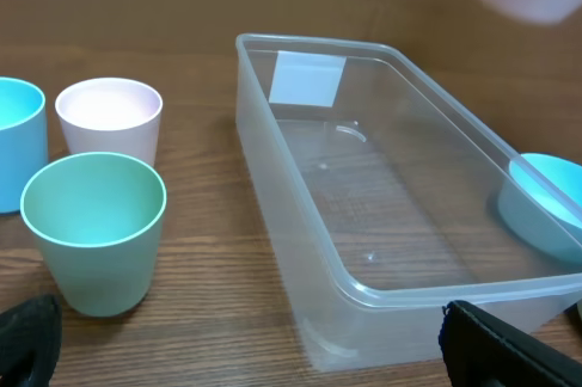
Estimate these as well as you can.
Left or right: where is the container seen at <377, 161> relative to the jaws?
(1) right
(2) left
1
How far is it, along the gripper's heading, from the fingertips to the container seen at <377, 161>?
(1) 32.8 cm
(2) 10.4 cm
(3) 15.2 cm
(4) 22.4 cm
1
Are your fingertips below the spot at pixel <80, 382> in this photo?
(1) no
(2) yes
1
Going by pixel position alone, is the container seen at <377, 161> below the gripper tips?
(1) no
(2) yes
1
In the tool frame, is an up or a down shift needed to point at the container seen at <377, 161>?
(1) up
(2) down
2
